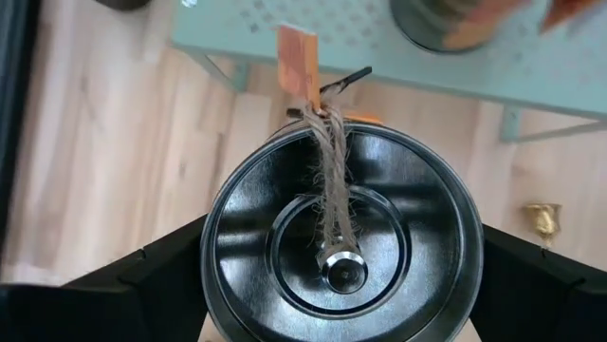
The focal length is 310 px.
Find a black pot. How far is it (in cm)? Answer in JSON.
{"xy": [272, 300], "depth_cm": 8.3}
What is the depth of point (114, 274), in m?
0.062
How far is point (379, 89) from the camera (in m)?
0.349
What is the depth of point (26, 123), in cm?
36.0
